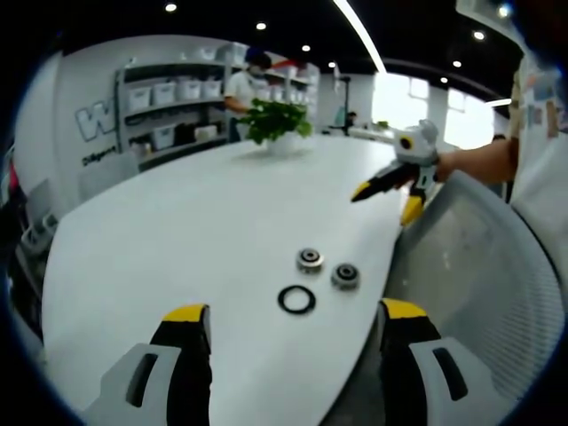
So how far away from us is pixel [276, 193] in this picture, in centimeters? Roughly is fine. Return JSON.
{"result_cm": 52}
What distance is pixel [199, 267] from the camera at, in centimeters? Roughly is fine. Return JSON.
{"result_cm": 28}
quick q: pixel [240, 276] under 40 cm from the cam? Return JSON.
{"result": true}
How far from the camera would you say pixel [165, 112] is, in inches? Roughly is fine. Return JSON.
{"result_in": 69}
